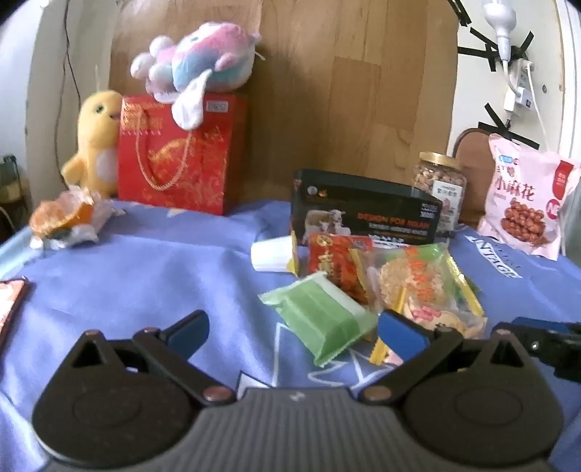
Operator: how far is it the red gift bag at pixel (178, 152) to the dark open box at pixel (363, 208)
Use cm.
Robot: 28.9 cm
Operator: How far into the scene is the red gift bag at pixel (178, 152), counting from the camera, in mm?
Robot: 372 mm
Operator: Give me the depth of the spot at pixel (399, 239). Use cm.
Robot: 34.2 cm
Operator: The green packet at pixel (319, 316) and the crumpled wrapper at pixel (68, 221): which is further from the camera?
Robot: the crumpled wrapper
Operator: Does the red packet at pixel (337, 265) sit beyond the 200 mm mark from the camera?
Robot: yep
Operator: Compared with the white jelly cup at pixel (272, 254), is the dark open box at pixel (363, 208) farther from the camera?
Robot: yep
